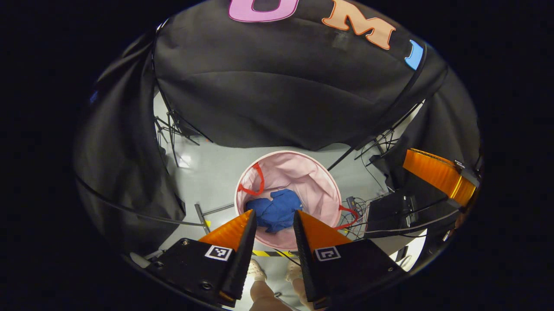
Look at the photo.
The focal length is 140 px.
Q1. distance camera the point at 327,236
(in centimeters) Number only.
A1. 9.1

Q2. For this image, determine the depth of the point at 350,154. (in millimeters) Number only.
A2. 1172

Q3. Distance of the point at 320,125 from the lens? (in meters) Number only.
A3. 0.720

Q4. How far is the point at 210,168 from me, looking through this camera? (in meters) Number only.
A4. 0.877

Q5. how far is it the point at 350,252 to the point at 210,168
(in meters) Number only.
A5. 0.963

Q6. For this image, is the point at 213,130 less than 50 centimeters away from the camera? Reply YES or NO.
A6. NO

